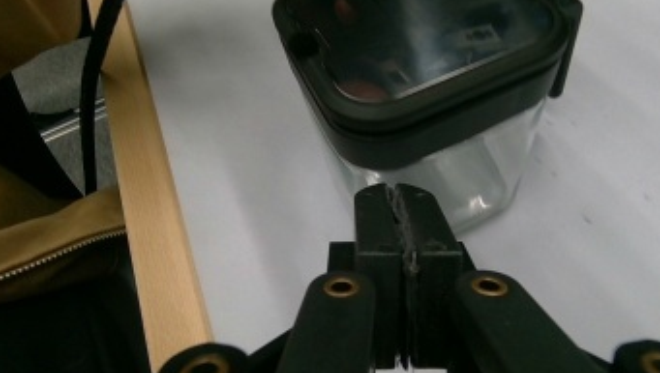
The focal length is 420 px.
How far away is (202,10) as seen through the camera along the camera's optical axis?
308 mm

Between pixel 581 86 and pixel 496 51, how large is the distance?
0.418 ft

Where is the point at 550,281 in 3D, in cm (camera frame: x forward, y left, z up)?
(16.0, -8.7, -3.7)

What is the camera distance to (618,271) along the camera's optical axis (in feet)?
0.513

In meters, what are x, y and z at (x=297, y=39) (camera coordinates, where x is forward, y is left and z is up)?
(0.124, 0.009, 0.043)

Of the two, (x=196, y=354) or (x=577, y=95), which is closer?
(x=196, y=354)

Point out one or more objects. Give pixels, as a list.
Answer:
- black lid (424, 31)

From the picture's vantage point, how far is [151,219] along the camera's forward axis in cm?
23.6

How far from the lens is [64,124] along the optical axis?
3.886 ft

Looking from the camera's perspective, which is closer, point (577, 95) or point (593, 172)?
point (593, 172)

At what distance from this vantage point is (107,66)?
31.7 centimetres

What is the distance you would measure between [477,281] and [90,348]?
0.237 m

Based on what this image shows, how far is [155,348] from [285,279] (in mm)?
71

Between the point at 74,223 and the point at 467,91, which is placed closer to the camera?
the point at 467,91

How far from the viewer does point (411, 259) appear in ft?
0.246

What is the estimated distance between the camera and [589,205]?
173 mm

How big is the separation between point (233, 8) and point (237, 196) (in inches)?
6.33

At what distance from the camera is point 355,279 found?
69 mm
